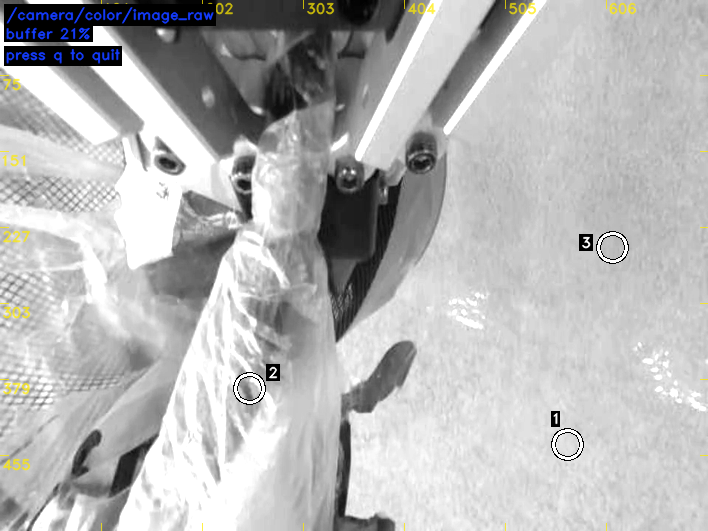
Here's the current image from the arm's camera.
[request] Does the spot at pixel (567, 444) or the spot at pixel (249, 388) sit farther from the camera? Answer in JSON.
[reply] {"answer": "spot at pixel (567, 444)"}
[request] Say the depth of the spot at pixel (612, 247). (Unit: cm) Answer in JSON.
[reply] {"answer_cm": 37.9}
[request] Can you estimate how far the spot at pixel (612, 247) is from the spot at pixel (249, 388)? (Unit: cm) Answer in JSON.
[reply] {"answer_cm": 42.2}
